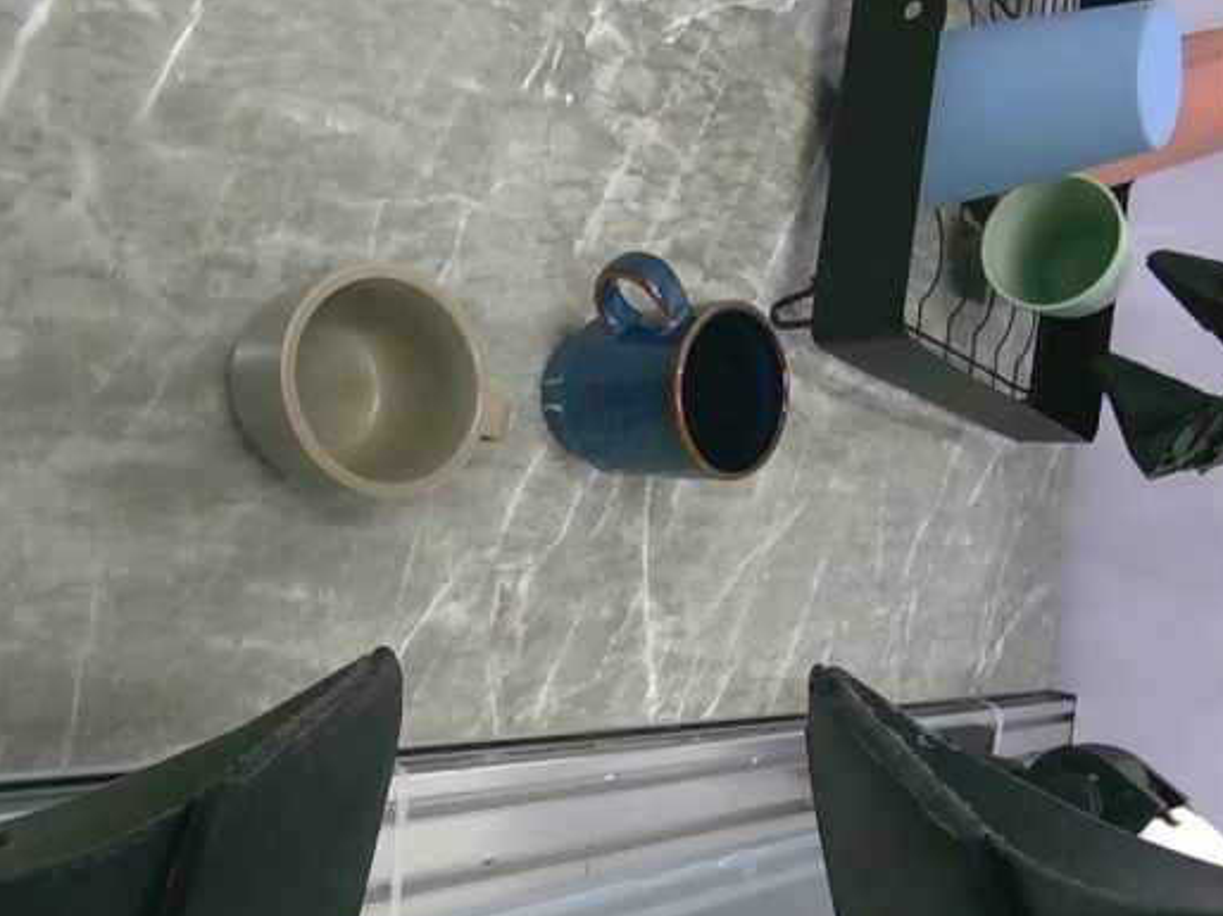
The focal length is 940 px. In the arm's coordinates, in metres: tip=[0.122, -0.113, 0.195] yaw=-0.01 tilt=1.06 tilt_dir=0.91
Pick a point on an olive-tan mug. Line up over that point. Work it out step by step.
Olive-tan mug: at (360, 386)
Where the gripper would land: (160, 573)
Gap right in the picture ≈ 0.061 m
Gap up in the picture ≈ 0.058 m
Picture right, in the arm's axes = (cos(yaw), sin(yaw)) = (cos(-0.01), sin(-0.01)) = (1.000, -0.010)
Picture up, in the arm's axes = (-sin(yaw), cos(yaw)) = (0.010, 1.000)
Move = gap right × picture right + gap up × picture up = 0.061 × (1.000, -0.010) + 0.058 × (0.010, 1.000) = (0.062, 0.057) m
Goal = tip + move = (0.122, -0.113) + (0.062, 0.057) = (0.184, -0.056) m
Length of the move = √(0.062² + 0.057²) = 0.084 m
Lined up before the move (within 0.02 m)? 0.084 ≥ 0.02, so no
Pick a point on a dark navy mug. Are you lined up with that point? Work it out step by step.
Dark navy mug: at (676, 391)
Where the gripper would land: (160, 573)
Gap right in the picture ≈ 0.137 m
Gap up in the picture ≈ 0.057 m
Picture right, in the arm's axes = (cos(yaw), sin(yaw)) = (cos(-0.01), sin(-0.01)) = (1.000, -0.010)
Picture up, in the arm's axes = (-sin(yaw), cos(yaw)) = (0.010, 1.000)
Move = gap right × picture right + gap up × picture up = 0.137 × (1.000, -0.010) + 0.057 × (0.010, 1.000) = (0.138, 0.056) m
Goal = tip + move = (0.122, -0.113) + (0.138, 0.056) = (0.260, -0.057) m
Length of the move = √(0.138² + 0.056²) = 0.149 m
Lined up (within 0.02 m)? 0.149 ≥ 0.02, so no
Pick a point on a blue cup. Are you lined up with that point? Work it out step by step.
Blue cup: at (1040, 98)
Where the gripper would land: (160, 573)
Gap right in the picture ≈ 0.328 m
Gap up in the picture ≈ 0.195 m
Picture right, in the arm's axes = (cos(yaw), sin(yaw)) = (cos(-0.01), sin(-0.01)) = (1.000, -0.010)
Picture up, in the arm's axes = (-sin(yaw), cos(yaw)) = (0.010, 1.000)
Move = gap right × picture right + gap up × picture up = 0.328 × (1.000, -0.010) + 0.195 × (0.010, 1.000) = (0.330, 0.192) m
Goal = tip + move = (0.122, -0.113) + (0.330, 0.192) = (0.452, 0.079) m
Length of the move = √(0.330² + 0.192²) = 0.382 m
Lined up (within 0.02 m)? 0.382 ≥ 0.02, so no
